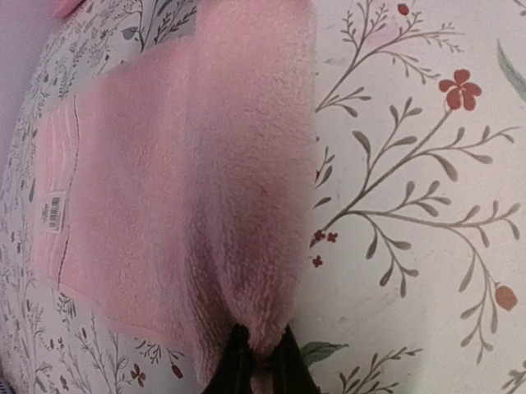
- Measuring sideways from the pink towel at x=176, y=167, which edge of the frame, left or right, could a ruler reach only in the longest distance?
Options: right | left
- right
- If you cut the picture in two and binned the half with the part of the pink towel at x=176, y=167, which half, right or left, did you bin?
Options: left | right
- left
